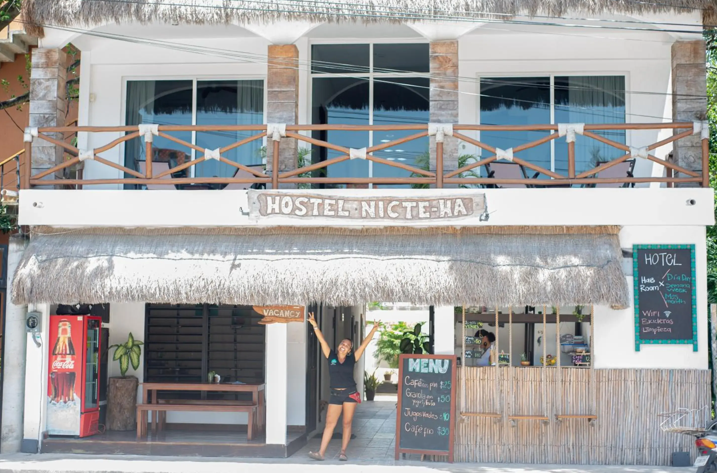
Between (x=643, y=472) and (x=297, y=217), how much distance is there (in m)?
5.32

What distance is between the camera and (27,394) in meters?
11.9

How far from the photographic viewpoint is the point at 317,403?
14.1 m

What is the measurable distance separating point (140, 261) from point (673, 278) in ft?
22.6

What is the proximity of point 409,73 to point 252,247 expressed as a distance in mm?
4065

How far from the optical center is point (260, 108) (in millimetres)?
13852

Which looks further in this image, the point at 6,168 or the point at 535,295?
the point at 6,168

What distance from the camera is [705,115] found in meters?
11.6

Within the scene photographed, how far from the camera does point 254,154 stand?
13607mm

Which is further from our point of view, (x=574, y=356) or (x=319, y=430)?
(x=319, y=430)

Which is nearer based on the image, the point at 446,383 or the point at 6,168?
the point at 446,383

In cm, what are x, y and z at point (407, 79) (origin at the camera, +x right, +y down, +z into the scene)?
(78, -250, 1384)

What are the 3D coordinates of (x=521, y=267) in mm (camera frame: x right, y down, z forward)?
(2037, 386, 10903)

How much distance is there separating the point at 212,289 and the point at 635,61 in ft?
23.9

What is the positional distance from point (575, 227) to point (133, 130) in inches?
245

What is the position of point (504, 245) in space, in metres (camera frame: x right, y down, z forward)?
(1.88, 0.12, 11.23)

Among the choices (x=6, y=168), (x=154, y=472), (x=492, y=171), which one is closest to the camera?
(x=154, y=472)

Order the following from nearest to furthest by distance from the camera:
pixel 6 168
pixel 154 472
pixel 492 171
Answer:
pixel 154 472 < pixel 492 171 < pixel 6 168

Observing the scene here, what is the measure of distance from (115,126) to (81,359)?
3.72 m

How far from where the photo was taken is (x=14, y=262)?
12022mm

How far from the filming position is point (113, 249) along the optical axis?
11.6 meters

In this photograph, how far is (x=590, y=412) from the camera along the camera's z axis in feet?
36.4

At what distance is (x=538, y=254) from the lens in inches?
436
